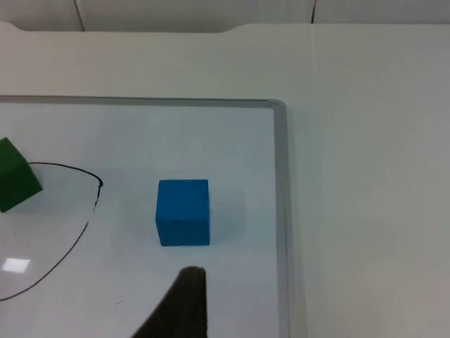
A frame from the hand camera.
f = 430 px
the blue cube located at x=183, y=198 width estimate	1.9 in.
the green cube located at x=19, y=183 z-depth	18.1 in.
